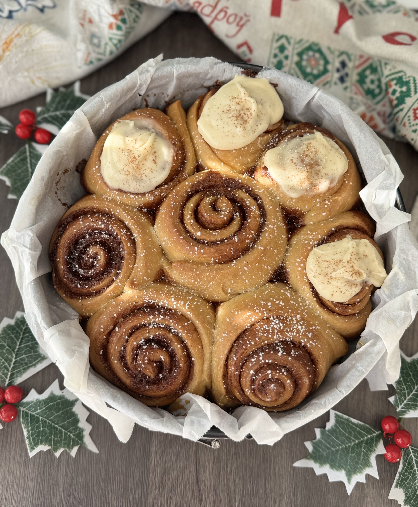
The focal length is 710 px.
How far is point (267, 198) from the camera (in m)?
0.467
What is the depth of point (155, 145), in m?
0.463
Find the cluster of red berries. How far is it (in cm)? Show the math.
Pixel: (397, 438)
Endpoints: (391, 415), (398, 461)
Size in pixels = √((398 − 391)² + (461 − 415)²) = 47 px
Real size ≈ 3.1 cm
Depth = focal length × real size / size in pixels = 710 × 3.1 / 47 = 46.8 cm
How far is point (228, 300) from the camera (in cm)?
45.9
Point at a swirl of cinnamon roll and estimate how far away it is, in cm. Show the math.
Pixel: (270, 349)
Endpoints: (212, 382), (322, 321)
Size in pixels = √((322 − 212)² + (382 − 321)²) = 126 px
Real size ≈ 7.9 cm
Depth = focal length × real size / size in pixels = 710 × 7.9 / 126 = 44.5 cm
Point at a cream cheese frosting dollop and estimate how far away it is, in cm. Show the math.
Pixel: (239, 113)
Endpoints: (203, 137), (275, 89)
Size in pixels = √((275 − 203)² + (137 − 89)²) = 87 px
Real size ≈ 5.6 cm
Depth = focal length × real size / size in pixels = 710 × 5.6 / 87 = 45.7 cm
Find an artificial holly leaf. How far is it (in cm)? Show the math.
Pixel: (344, 451)
Endpoints: (293, 464), (383, 446)
Size in pixels = √((383 − 293)² + (464 − 446)²) = 92 px
Real size ≈ 6.3 cm
Depth = focal length × real size / size in pixels = 710 × 6.3 / 92 = 48.6 cm
